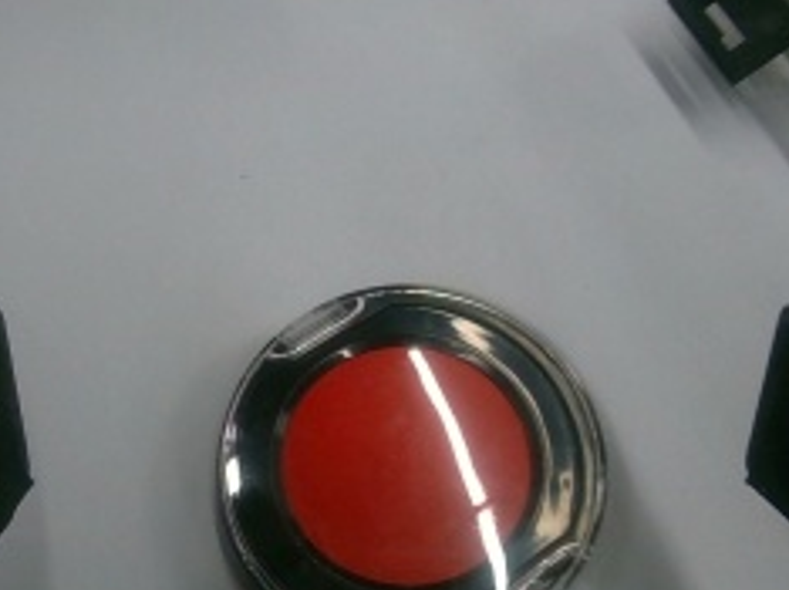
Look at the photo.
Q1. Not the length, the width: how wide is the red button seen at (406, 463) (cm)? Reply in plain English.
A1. Measured across, the red button seen at (406, 463) comes to 4.0 centimeters.

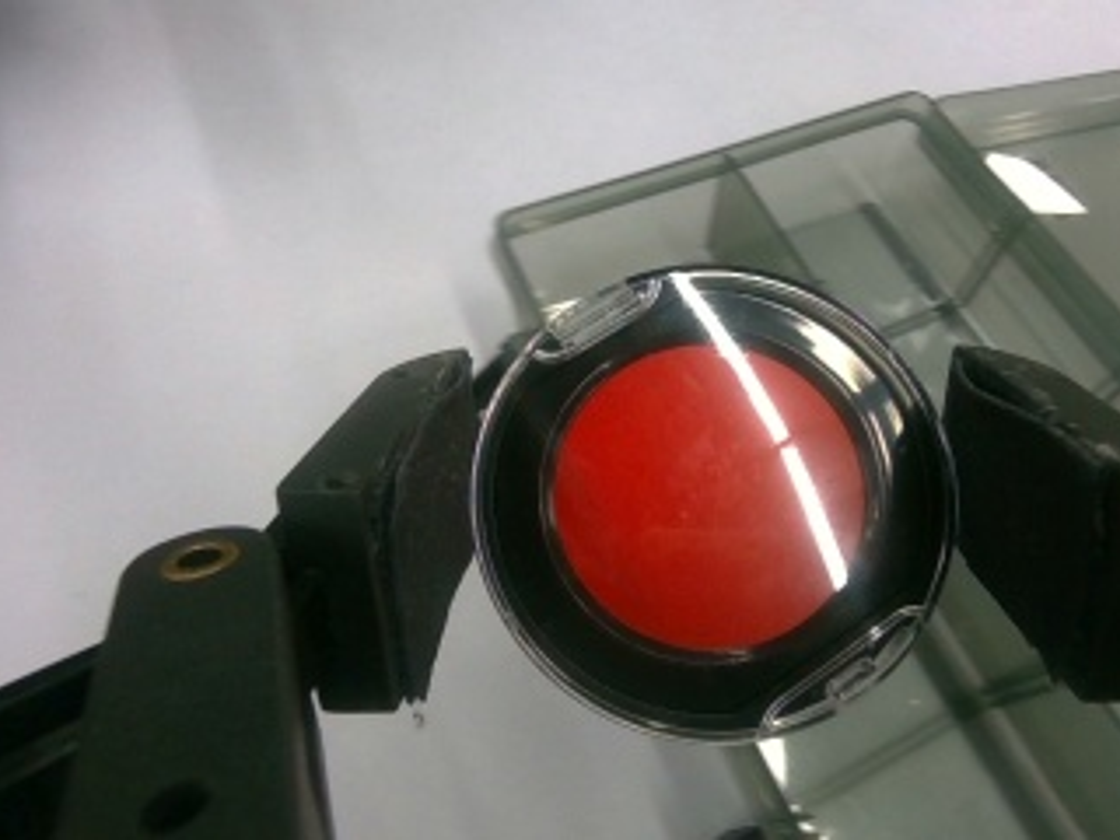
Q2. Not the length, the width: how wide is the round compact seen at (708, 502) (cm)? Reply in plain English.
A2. Measured across, the round compact seen at (708, 502) comes to 5.4 centimeters.

